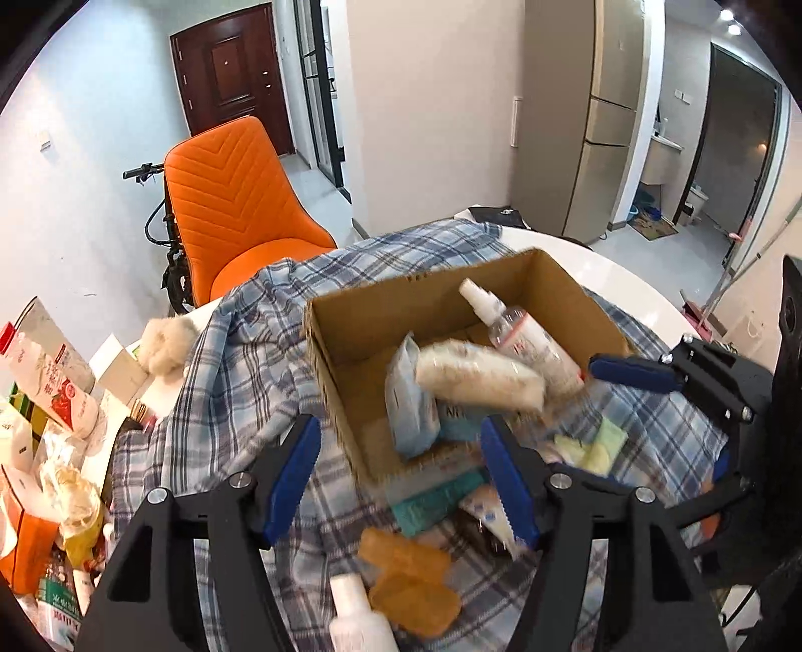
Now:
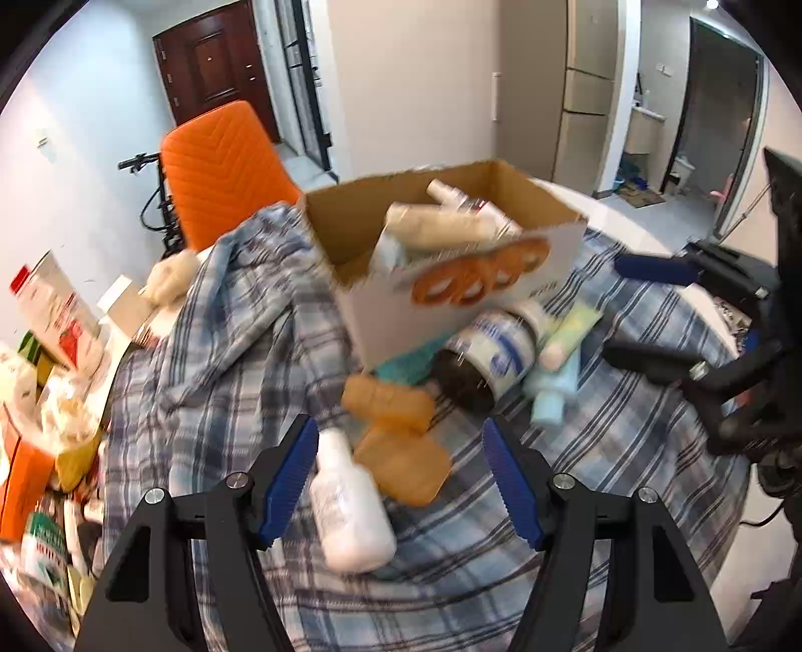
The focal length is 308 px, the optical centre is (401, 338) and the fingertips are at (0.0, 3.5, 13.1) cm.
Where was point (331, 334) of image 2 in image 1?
[343, 463]
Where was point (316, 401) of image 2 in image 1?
[329, 539]
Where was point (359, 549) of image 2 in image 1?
out of view
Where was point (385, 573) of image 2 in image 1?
out of view
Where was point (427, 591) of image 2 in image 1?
out of view
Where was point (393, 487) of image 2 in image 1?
[405, 620]
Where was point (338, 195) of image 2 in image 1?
[351, 300]
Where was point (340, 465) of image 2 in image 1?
[358, 612]
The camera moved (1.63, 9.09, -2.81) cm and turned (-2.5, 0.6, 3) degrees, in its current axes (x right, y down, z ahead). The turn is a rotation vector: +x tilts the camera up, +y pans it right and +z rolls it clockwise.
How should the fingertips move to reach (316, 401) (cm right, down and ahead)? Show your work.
Match in image 1: (329, 539)
Lens distortion: too large to triangulate
Estimated depth ~ 21.3 cm
Right of the camera ~ -6.1 cm
Down from the camera ~ 4.5 cm
Offset = (right, down, depth) - fingertips = (-6.1, 4.5, 21.3) - (0.0, 3.5, 13.1) = (-6.1, 1.0, 8.2) cm
Between the fingers? no
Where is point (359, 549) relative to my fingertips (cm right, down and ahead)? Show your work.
Match in image 1: out of view, so can't triangulate
Estimated depth ~ 12.6 cm
Right of the camera ~ -2.1 cm
Down from the camera ~ 10.4 cm
Offset = (right, down, depth) - fingertips = (-2.1, 10.4, 12.6) - (0.0, 3.5, 13.1) = (-2.1, 6.9, -0.5) cm
Between the fingers? no
